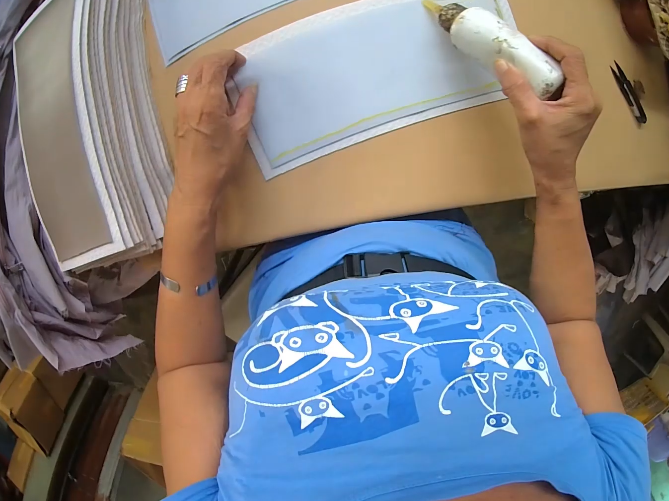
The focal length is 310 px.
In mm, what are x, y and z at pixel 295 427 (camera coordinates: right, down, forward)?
(-25, 97, 148)

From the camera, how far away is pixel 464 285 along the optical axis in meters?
0.20

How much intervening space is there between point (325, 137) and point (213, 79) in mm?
117

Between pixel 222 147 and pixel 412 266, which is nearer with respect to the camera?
pixel 222 147

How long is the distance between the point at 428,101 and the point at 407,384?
0.23 metres

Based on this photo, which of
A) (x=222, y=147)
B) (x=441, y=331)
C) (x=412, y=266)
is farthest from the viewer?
(x=412, y=266)

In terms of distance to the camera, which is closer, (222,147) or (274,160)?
(222,147)

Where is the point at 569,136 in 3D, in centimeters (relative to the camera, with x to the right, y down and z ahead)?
(15.7, -8.2, 15.1)

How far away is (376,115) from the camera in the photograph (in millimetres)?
253

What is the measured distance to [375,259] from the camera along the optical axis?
255 mm

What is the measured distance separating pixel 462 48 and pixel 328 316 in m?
0.23

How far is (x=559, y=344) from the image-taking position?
20.5 cm

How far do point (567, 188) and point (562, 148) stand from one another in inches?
1.54

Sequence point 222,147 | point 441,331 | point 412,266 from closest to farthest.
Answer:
point 441,331 < point 222,147 < point 412,266

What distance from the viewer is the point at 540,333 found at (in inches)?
6.81

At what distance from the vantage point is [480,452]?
0.405ft

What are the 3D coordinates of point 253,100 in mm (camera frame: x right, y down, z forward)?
(-73, -125, 229)

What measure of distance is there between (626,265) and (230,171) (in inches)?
39.50

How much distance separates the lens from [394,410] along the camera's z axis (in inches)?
5.80

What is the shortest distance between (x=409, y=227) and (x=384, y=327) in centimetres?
13.4

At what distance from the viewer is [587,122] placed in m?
0.14

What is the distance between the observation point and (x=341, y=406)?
151 mm
